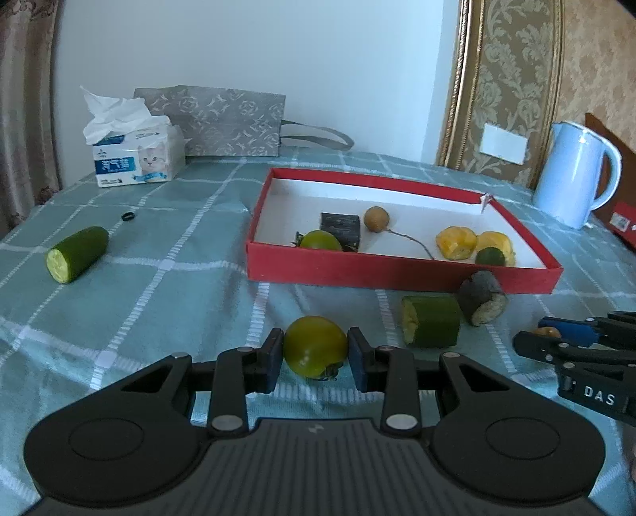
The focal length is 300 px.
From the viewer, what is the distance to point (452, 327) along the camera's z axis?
0.565 ft

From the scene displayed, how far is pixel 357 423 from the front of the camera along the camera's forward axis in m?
0.061

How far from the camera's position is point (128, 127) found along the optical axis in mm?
344

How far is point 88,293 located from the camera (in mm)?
186

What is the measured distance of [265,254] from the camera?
21.1 centimetres

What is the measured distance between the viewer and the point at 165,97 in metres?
0.430

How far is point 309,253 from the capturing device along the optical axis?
0.688ft

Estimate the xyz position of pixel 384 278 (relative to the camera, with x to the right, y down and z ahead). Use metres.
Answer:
(0.053, 0.011, 0.226)

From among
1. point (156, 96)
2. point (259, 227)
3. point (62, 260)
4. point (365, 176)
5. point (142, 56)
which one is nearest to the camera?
point (62, 260)

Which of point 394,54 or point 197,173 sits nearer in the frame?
point 197,173

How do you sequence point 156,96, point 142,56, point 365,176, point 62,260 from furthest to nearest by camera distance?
point 142,56, point 156,96, point 365,176, point 62,260

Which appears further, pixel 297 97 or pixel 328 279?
pixel 297 97

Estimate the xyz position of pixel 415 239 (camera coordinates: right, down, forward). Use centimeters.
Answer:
(10.8, -2.7, 31.2)

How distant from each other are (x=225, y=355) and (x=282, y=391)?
0.222 feet

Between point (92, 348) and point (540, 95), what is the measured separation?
1122 millimetres

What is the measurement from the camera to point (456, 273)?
22.3 cm

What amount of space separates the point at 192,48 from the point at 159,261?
0.749 m

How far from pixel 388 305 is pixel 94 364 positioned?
21.1 cm

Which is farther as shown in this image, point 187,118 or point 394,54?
point 394,54

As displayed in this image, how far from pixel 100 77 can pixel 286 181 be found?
845mm

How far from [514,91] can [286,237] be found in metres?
0.845

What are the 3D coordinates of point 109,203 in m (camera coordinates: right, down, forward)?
(-0.272, -0.081, 0.319)

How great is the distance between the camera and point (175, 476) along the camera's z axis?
40mm
